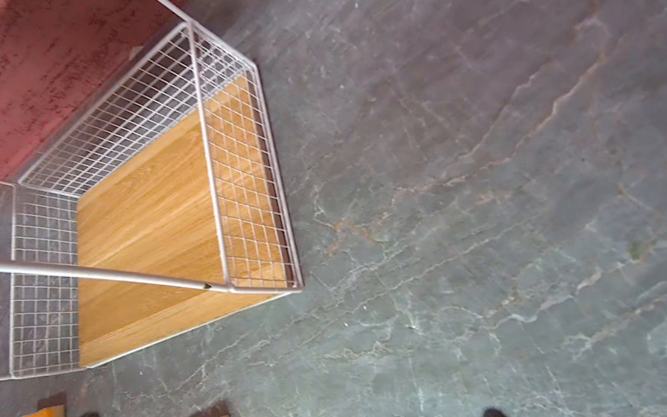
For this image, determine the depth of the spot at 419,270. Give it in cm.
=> 26.9 centimeters.
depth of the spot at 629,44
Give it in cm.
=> 23.6 centimeters.
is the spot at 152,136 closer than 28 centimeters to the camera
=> No.
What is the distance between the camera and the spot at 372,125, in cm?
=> 30.2 centimeters.
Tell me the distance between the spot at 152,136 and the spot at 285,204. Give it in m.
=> 0.196 meters.
